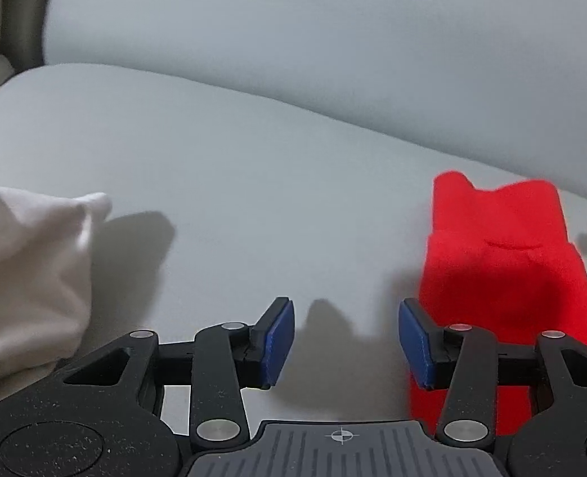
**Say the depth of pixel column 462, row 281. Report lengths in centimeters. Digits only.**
19

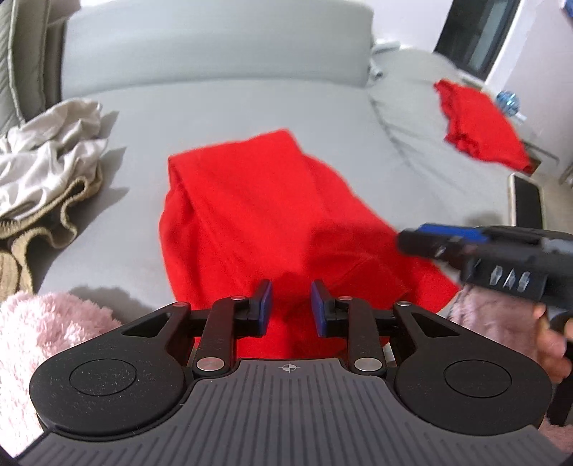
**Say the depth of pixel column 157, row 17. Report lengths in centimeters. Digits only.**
45

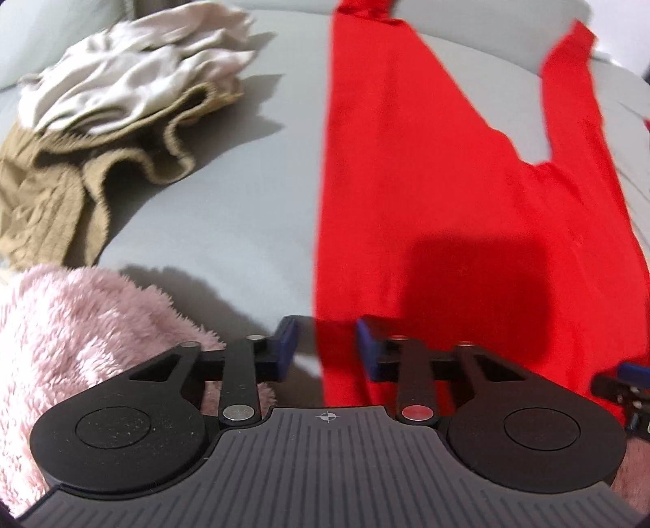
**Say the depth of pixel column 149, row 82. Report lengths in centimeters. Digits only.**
17

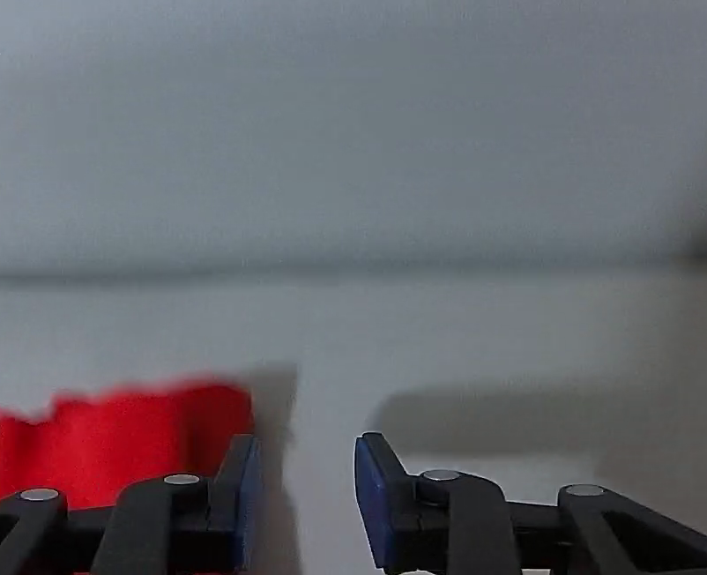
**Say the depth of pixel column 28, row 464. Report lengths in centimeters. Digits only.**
23

